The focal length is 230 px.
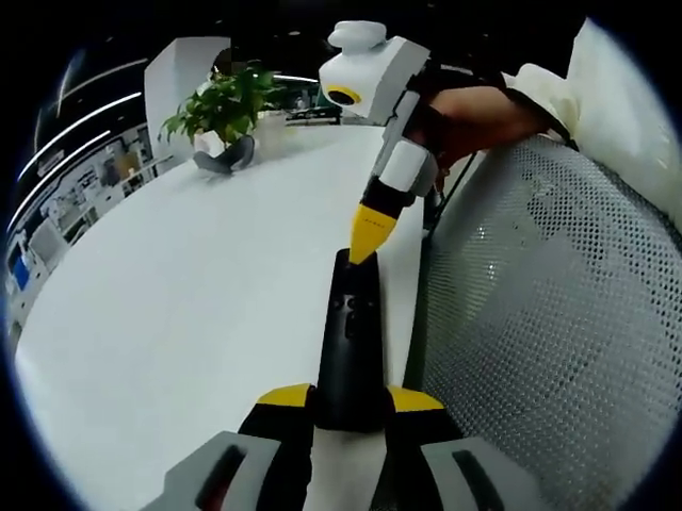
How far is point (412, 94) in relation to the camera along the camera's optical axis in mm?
102

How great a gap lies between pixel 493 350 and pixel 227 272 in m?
0.23

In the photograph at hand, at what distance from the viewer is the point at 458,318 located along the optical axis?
141 mm

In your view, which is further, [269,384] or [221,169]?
[221,169]

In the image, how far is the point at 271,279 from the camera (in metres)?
0.20

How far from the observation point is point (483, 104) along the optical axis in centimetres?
10.5

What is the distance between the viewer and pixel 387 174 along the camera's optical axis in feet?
0.41

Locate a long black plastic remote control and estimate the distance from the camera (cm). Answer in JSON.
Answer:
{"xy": [350, 351], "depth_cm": 11.7}

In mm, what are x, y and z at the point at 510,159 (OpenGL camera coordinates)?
(125, 90, -128)

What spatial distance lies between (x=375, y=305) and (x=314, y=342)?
0.05 meters

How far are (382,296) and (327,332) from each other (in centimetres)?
6.2

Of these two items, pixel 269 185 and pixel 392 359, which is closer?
pixel 392 359

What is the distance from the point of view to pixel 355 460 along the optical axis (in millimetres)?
91

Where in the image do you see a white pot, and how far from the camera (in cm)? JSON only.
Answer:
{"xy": [212, 142], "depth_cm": 47.1}

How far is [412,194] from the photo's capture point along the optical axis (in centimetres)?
13.8

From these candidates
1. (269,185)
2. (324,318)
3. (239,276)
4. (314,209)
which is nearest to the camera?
(324,318)

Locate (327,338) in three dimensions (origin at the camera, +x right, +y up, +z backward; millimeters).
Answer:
(-15, -38, -130)

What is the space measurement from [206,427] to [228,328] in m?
0.08

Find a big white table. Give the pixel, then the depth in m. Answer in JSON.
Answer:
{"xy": [181, 319], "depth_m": 0.157}

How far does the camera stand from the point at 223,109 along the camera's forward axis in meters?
0.40
